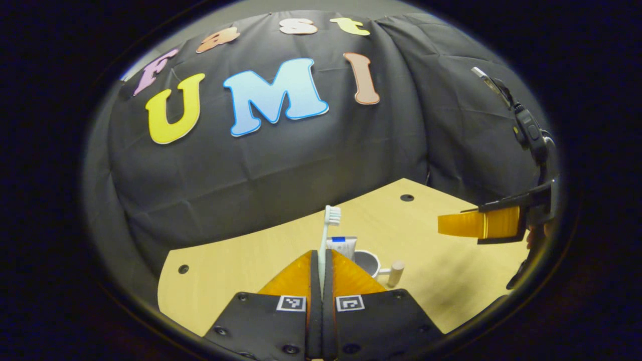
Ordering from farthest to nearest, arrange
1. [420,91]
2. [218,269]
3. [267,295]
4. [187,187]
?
1. [420,91]
2. [187,187]
3. [218,269]
4. [267,295]

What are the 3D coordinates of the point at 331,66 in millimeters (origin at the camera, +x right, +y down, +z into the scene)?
(44, -552, 491)

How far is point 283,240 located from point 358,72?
82.4 cm

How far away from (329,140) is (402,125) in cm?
41.3

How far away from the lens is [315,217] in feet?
2.00

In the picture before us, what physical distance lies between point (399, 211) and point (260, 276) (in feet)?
1.70

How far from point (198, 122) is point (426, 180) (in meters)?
1.22

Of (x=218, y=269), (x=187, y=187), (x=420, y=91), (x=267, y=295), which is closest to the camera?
(x=267, y=295)

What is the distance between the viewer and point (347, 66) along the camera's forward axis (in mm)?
510

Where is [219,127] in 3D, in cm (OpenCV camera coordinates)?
(-36.7, -23.7, 46.3)

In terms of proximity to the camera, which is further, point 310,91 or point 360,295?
point 310,91

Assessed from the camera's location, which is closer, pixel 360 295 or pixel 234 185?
pixel 360 295

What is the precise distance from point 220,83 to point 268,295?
701mm

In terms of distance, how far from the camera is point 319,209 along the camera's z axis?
694 mm

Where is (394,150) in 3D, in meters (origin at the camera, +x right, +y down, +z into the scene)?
(0.365, -0.191, 0.718)

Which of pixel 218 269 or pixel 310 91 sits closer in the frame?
pixel 218 269

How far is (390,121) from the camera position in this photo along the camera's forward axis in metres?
0.66

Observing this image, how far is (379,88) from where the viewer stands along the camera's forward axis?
1.904 feet

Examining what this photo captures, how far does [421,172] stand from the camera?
836 millimetres

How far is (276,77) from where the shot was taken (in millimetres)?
457

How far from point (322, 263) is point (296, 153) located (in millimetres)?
525

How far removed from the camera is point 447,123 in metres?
0.53

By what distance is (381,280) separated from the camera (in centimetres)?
29.4
